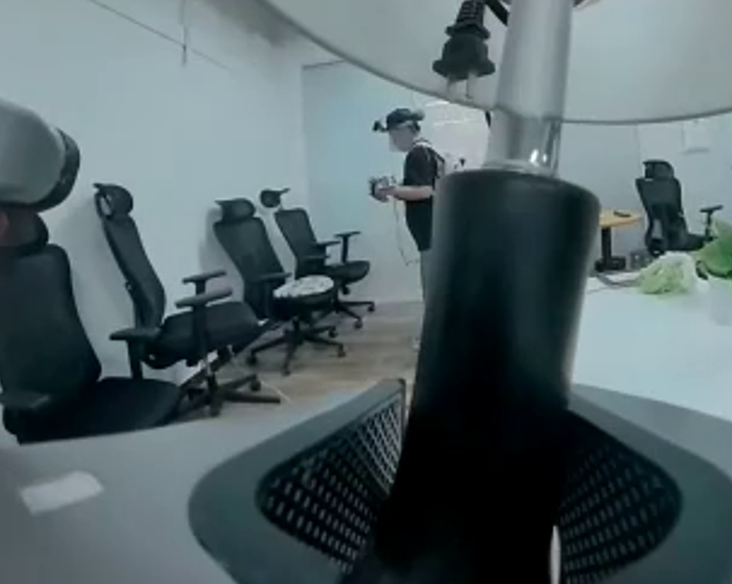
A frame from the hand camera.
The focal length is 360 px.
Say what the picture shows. It shows a room with black office chairs along a wall and a person standing at the back, seen past a large black cylindrical object.
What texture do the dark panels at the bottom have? They have a perforated, mesh-like grid of small holes.
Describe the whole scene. A row of black office chairs lines a pale wall on the left, and a person in a dark top and headgear stands near the back holding something. A thick black cylinder with a pale pole above it fills the middle of the foreground. On the right are a white surface with some greenery, another black chair and a yellowish table.
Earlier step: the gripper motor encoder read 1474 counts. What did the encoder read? The encoder read 1474 counts.
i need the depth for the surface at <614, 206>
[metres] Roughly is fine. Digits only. 2.8
